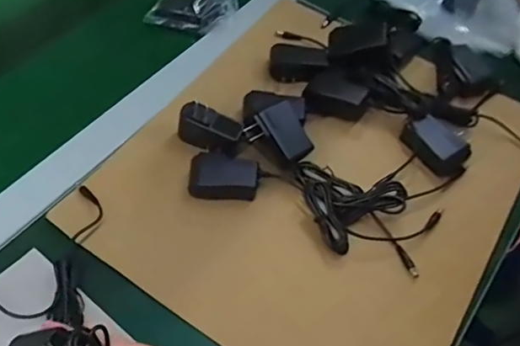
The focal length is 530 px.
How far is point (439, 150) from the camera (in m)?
0.592
